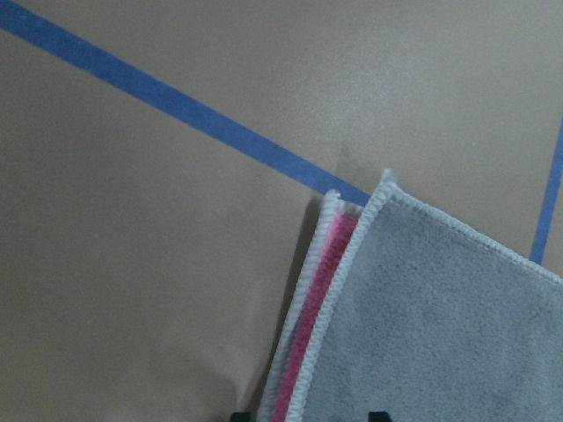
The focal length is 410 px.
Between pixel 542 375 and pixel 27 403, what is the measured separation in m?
0.243

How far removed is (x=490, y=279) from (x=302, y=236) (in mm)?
106

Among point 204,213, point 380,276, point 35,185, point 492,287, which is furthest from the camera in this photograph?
point 492,287

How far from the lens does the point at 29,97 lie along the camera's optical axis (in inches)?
5.40

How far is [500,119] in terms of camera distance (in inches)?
8.61

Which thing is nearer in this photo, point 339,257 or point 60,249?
point 60,249

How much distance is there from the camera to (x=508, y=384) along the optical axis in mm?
210

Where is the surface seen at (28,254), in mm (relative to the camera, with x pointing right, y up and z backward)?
(-84, -14, -135)

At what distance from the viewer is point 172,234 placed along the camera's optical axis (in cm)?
15.3

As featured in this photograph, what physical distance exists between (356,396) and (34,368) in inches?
4.90

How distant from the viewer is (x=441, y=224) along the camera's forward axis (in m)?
0.196

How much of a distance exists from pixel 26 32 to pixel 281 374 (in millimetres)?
156

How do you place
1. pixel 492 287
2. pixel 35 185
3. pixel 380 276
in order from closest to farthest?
pixel 35 185, pixel 380 276, pixel 492 287

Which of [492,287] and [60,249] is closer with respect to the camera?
[60,249]

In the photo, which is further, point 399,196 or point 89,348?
point 399,196

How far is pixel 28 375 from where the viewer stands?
13.4 cm

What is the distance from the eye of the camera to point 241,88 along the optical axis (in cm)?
16.5

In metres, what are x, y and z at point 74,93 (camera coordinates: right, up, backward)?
(-0.072, 0.042, -0.142)

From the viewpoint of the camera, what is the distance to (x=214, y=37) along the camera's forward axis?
0.531ft

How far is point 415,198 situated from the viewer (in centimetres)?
19.5

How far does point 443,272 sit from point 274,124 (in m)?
0.106

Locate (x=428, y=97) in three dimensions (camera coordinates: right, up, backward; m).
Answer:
(0.072, 0.057, -0.201)
